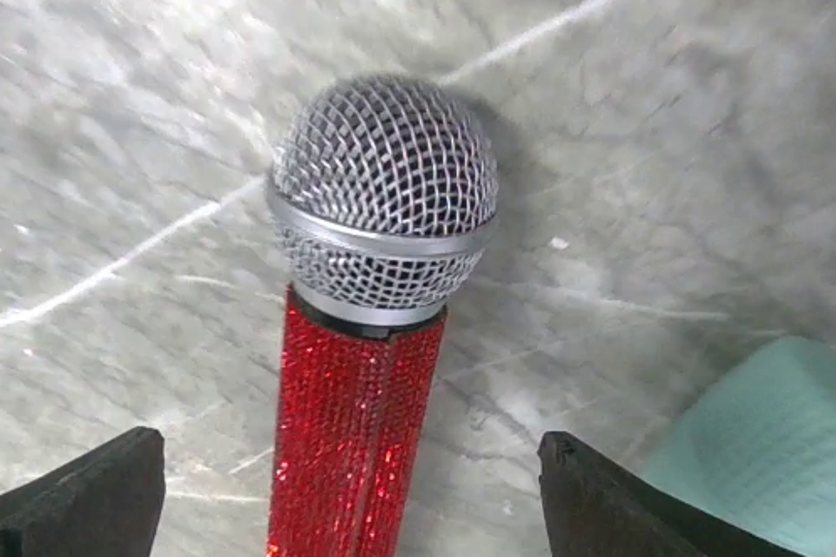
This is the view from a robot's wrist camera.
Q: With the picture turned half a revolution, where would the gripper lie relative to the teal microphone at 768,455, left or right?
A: right
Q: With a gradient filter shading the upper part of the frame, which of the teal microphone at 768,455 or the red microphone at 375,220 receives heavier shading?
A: the red microphone
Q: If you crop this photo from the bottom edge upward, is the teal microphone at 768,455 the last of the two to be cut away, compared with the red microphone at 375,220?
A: no
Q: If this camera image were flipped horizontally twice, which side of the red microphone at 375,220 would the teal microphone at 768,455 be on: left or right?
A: right
